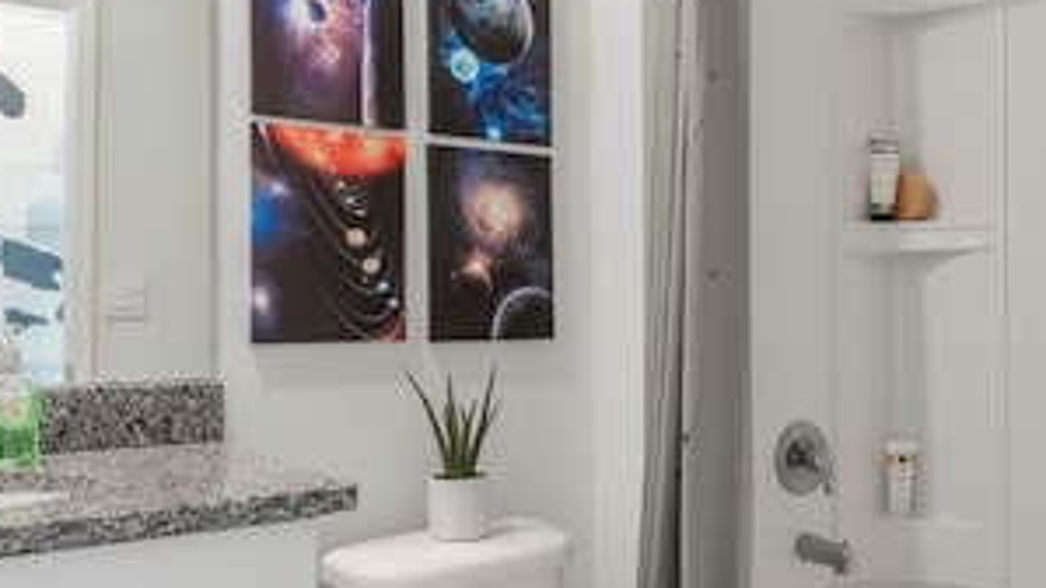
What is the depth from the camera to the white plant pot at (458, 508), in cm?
174.1
